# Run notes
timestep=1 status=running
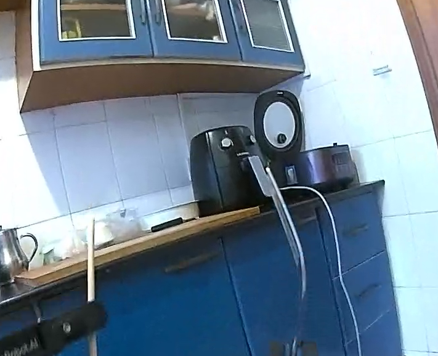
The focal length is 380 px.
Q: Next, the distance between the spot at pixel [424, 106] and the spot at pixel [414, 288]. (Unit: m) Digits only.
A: 0.71
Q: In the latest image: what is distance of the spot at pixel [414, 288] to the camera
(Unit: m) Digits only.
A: 1.29
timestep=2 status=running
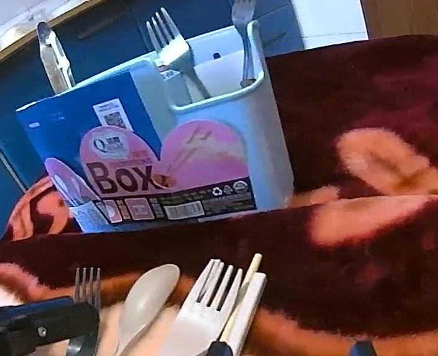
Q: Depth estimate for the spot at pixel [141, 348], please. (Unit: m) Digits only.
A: 0.18
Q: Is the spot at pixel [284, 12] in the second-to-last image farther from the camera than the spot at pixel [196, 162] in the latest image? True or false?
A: True
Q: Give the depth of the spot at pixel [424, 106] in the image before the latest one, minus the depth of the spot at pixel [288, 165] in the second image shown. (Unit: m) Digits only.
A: 0.93
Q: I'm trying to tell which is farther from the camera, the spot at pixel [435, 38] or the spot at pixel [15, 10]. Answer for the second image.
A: spot at pixel [15, 10]
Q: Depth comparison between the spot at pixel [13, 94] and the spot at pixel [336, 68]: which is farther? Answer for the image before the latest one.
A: spot at pixel [336, 68]
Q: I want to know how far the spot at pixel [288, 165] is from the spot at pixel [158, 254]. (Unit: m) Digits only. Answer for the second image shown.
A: 0.11
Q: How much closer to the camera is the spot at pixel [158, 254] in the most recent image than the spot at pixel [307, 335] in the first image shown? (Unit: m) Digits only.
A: 0.78
